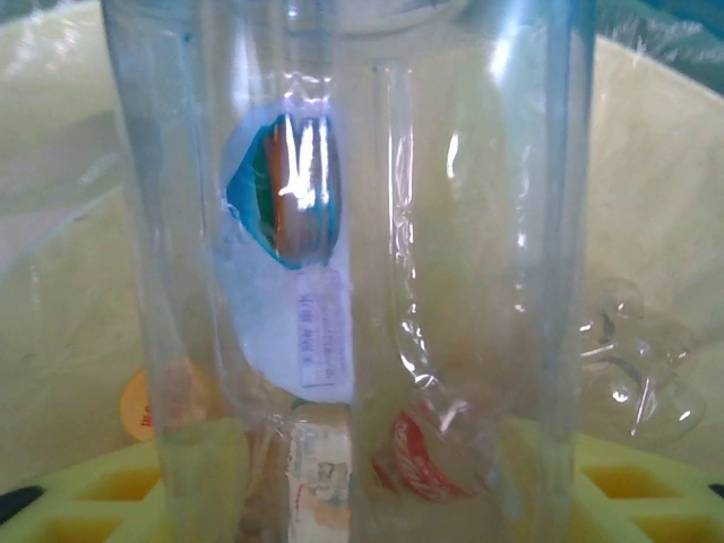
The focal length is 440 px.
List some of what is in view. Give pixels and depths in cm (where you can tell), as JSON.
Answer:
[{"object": "liner", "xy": [668, 170], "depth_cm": 13.9}, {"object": "crumpled clear bottle", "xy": [634, 373]}, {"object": "red-labelled bottle", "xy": [424, 458]}]

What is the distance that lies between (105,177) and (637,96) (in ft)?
0.538

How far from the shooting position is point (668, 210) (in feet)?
0.472

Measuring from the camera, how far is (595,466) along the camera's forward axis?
0.070 metres

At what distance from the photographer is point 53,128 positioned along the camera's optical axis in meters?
0.115

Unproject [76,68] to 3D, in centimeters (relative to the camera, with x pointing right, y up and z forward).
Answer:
(-7.2, 5.2, 10.9)

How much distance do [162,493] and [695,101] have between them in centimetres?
16.1

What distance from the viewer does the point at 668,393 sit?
15.2 centimetres

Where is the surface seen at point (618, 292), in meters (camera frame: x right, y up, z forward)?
(0.093, -0.006, 0.161)

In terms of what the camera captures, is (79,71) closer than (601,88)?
Yes

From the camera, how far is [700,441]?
14.7 centimetres

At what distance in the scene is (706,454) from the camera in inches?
5.70

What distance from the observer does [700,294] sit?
0.478 ft

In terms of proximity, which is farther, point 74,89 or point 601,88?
point 601,88

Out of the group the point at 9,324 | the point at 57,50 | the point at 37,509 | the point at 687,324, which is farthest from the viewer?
the point at 687,324

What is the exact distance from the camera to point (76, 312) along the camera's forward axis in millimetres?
145

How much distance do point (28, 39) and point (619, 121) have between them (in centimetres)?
16.1
